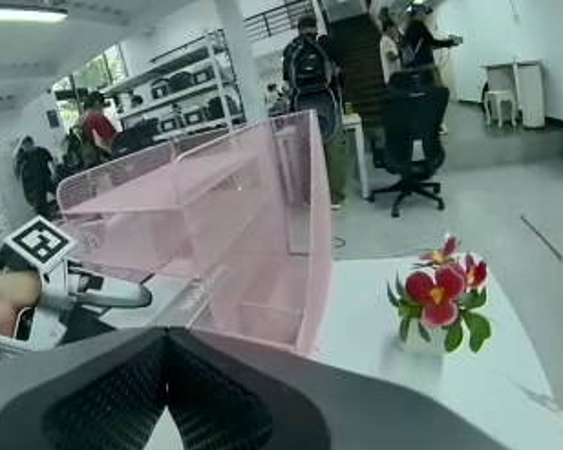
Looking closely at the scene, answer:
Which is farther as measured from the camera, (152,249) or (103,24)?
(103,24)

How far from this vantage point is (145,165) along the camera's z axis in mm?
436

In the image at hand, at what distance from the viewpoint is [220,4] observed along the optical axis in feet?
8.562

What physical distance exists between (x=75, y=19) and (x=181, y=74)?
1.472 m

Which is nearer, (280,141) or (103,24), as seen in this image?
(280,141)

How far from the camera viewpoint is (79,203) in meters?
0.307

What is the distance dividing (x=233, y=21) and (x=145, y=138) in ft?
6.898

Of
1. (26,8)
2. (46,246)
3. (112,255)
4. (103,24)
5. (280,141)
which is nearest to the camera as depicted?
(46,246)

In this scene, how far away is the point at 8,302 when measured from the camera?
0.611 feet

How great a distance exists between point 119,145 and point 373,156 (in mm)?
1983

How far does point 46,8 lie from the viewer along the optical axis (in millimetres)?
1416

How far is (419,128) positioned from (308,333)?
202.3 cm

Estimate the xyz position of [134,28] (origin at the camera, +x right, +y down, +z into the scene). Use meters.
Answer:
(-1.808, -2.721, 2.871)

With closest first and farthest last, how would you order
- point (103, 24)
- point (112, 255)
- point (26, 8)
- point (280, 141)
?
point (112, 255), point (280, 141), point (26, 8), point (103, 24)

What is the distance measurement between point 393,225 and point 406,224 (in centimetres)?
10.4

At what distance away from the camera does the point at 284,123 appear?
45.1cm

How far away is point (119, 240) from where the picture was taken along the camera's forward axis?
0.302 meters

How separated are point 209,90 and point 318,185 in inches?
111.84

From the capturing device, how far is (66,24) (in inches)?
91.09

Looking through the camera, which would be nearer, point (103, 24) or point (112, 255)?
point (112, 255)

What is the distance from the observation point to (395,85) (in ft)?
6.064

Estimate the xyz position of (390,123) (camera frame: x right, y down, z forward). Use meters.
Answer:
(0.816, -0.701, 2.029)

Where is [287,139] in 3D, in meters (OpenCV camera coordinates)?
(0.015, -0.138, 0.459)
